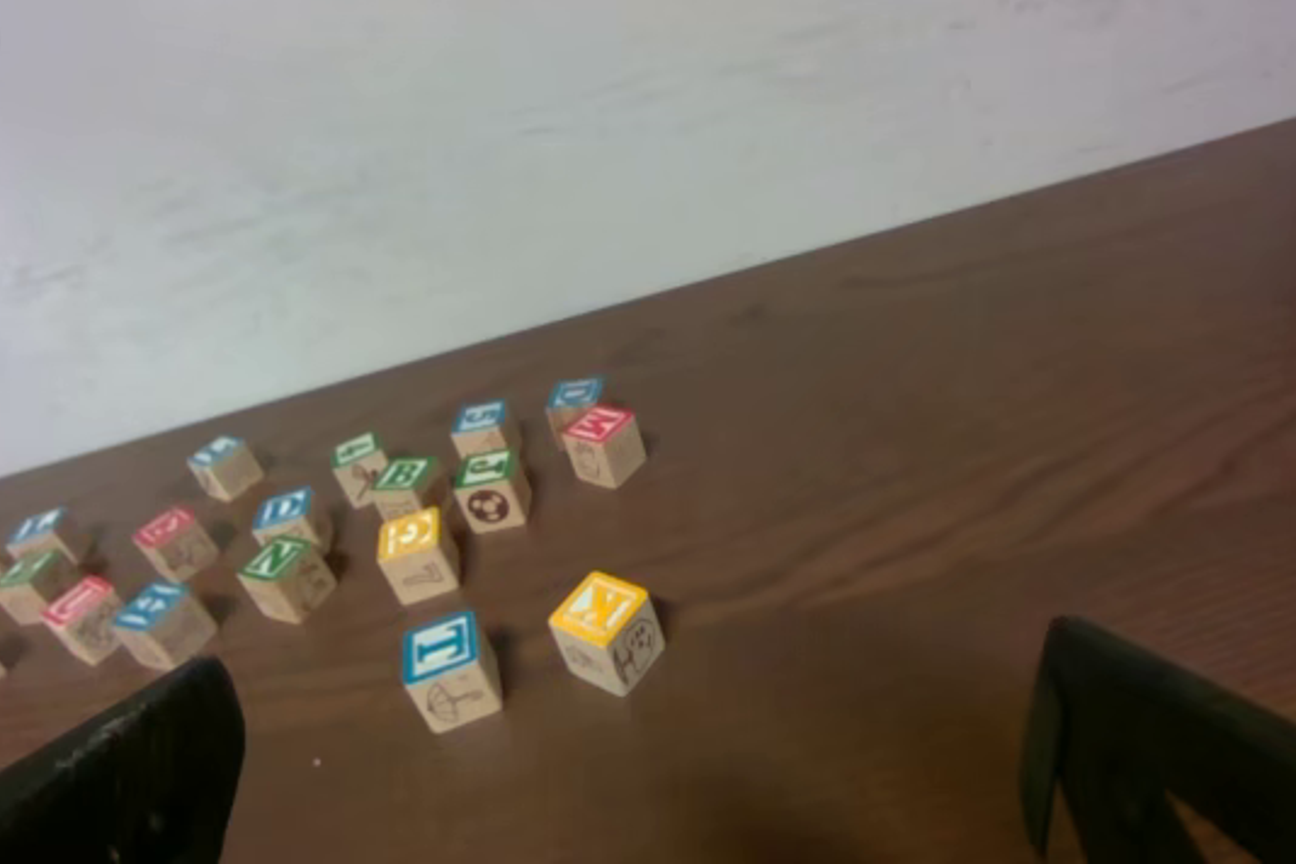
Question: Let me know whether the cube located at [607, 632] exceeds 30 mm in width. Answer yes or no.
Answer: Yes

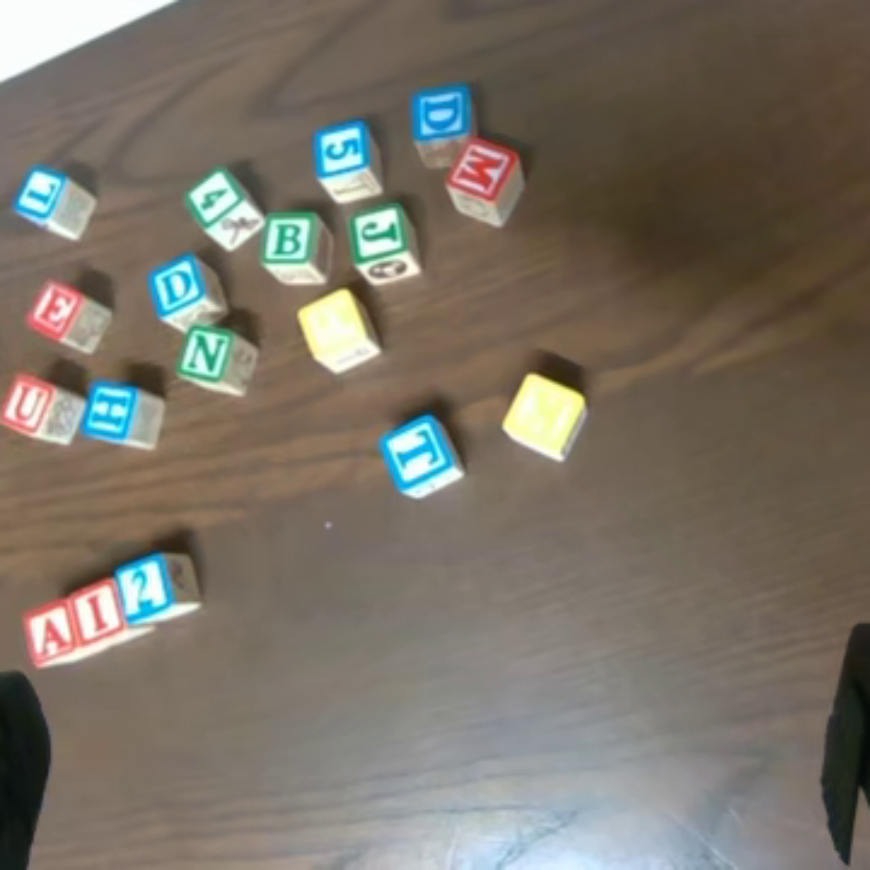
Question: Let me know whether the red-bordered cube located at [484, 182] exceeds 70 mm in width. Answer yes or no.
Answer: No

